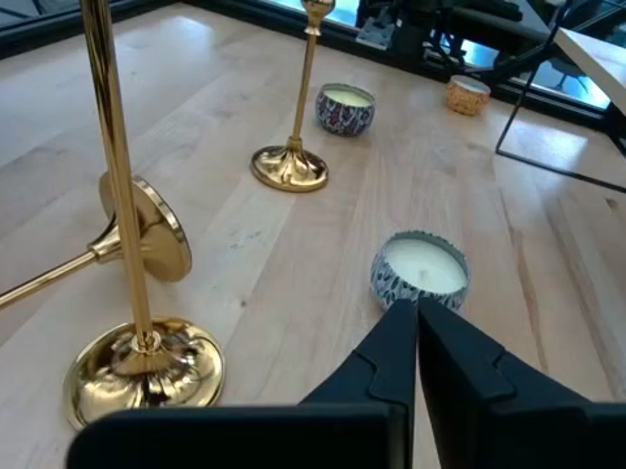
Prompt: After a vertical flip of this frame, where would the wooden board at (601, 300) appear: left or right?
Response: right

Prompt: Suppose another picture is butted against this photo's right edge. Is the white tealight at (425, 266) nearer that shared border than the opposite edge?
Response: yes

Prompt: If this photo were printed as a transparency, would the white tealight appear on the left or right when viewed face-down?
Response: left

